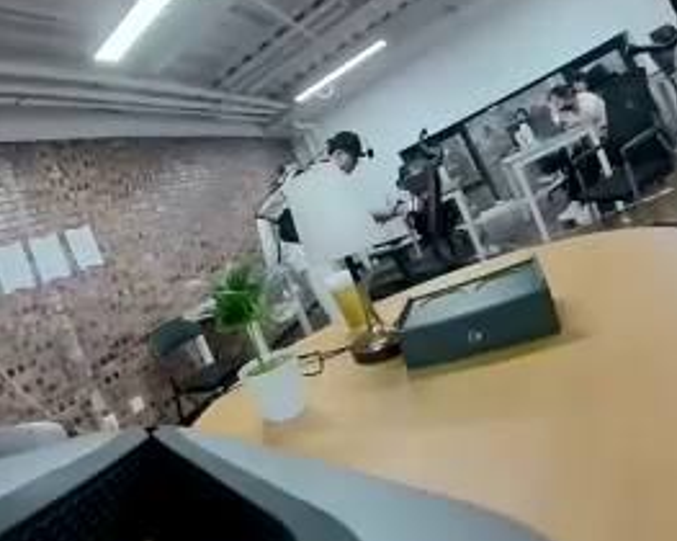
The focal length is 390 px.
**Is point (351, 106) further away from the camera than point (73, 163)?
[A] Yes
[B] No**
A

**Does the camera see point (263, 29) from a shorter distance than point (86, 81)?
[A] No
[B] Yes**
A

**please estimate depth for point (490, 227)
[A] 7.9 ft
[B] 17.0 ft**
B

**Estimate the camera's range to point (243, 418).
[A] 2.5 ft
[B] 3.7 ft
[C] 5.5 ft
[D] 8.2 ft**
A

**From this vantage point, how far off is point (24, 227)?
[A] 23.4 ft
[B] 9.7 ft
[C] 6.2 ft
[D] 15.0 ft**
C

